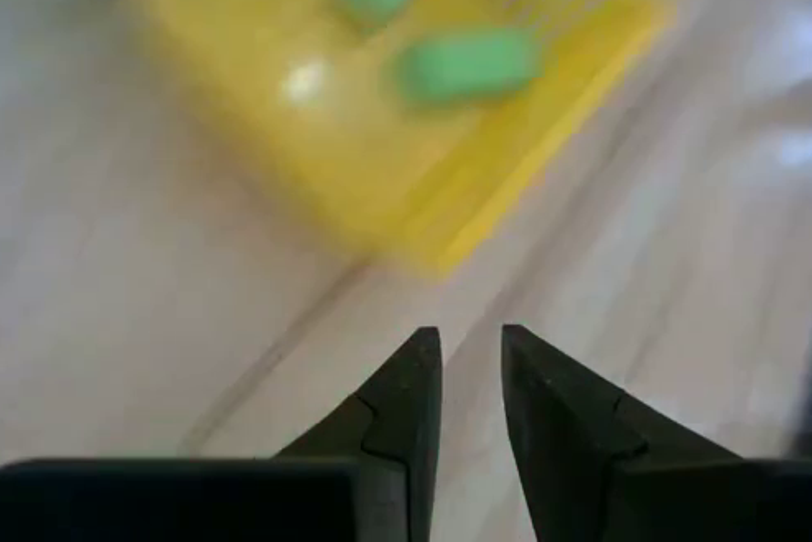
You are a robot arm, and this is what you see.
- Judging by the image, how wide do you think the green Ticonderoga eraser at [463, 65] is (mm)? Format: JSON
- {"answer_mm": 23}
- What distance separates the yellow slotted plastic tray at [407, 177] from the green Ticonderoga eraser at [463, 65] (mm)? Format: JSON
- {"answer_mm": 46}
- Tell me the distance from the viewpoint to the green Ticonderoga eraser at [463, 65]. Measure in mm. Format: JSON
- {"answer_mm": 191}
